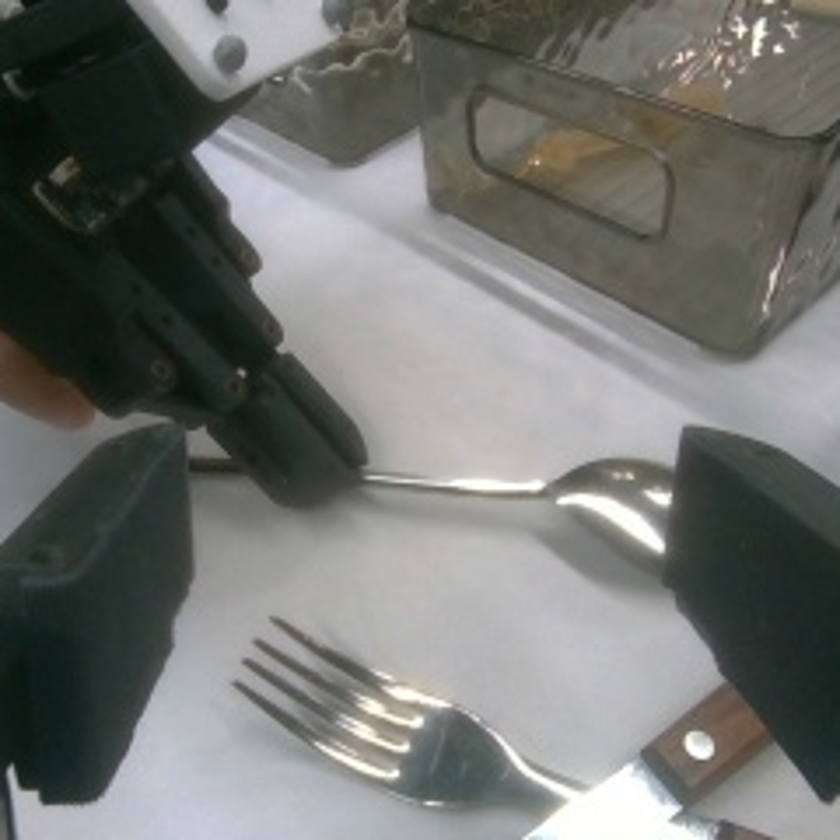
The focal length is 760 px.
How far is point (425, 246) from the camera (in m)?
0.308
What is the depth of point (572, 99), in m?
0.230
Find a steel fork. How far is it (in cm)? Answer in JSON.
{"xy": [404, 736], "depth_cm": 17.6}
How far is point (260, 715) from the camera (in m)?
0.186
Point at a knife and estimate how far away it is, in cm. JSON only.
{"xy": [666, 775], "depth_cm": 15.5}
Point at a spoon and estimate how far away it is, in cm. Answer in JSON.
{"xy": [610, 491], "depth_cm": 20.3}
